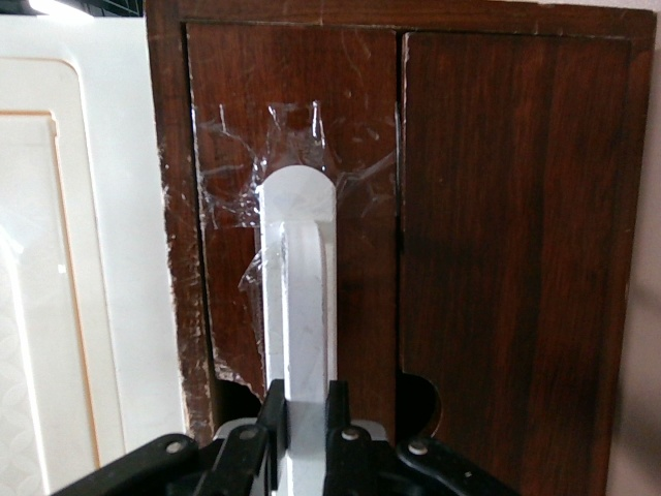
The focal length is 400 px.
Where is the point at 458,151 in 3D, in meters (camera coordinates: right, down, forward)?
(0.050, -0.041, 0.161)

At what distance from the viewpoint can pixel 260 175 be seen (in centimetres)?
15.4

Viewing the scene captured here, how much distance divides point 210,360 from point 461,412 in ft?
0.384

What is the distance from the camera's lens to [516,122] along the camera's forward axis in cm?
16.1

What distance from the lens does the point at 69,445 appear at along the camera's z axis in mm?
174

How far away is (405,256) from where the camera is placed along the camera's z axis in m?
0.167

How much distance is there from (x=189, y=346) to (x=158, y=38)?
0.117m

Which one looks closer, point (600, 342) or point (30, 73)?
point (30, 73)

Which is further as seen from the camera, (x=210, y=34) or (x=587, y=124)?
(x=587, y=124)

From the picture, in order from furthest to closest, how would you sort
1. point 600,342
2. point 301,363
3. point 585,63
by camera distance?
point 600,342 > point 585,63 > point 301,363

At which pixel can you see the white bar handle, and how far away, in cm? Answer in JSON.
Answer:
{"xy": [302, 311], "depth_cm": 13.1}

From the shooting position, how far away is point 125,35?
0.150 metres

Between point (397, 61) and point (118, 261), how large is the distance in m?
0.136

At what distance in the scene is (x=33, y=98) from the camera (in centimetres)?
14.9

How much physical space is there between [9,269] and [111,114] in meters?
0.074

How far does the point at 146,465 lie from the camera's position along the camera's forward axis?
0.320 ft

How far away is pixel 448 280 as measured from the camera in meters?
0.172

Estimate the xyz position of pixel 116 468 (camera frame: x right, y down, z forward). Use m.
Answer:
(-0.053, 0.052, 0.097)
